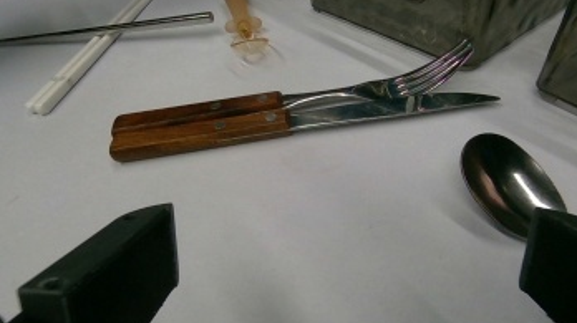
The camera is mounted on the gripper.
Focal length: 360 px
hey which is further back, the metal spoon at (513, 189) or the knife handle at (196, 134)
knife handle

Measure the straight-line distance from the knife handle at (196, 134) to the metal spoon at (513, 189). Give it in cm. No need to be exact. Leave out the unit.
15

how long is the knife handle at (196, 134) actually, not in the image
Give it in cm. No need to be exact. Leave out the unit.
10

